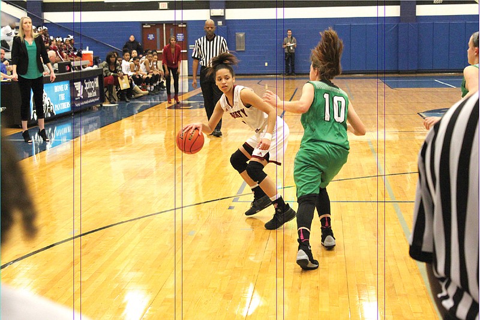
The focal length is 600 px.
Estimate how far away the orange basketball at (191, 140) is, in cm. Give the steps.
Edge pixels: (176, 141), (204, 141)
Actual size ≈ 20.4 cm
Apparent size = 204 − 176 = 28 px
Depth = focal length × actual size / apparent size = 600 × 20.4 / 28 = 437.1 cm
